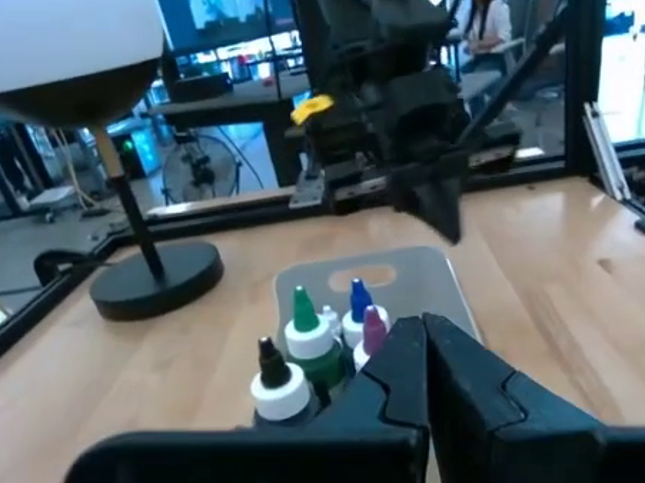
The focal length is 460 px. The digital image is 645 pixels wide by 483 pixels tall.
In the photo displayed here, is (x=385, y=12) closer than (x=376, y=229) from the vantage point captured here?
Yes

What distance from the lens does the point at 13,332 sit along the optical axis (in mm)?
563

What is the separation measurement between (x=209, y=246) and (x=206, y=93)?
2.488ft

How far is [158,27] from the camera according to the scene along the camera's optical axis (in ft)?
1.606

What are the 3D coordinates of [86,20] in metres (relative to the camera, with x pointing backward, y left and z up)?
(-0.434, 0.207, 0.195)

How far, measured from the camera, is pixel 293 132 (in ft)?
3.663

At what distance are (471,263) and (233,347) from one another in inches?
10.52

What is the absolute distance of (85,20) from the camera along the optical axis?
0.433 m

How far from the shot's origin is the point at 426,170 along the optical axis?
0.400 metres

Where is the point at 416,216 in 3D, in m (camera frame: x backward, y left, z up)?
(-0.408, -0.085, 0.022)

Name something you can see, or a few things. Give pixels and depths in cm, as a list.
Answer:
- bottles (321, 346): 28.3 cm
- tray (416, 270): 39.1 cm

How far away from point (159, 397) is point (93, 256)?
0.380 metres

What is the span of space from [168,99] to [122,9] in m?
0.900

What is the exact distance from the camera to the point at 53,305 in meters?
0.624

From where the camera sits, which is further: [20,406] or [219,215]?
[219,215]

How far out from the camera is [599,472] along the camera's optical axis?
0.113 ft

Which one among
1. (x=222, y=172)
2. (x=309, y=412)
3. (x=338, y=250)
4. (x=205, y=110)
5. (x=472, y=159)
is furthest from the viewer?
(x=222, y=172)

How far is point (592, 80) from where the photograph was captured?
61.7 cm
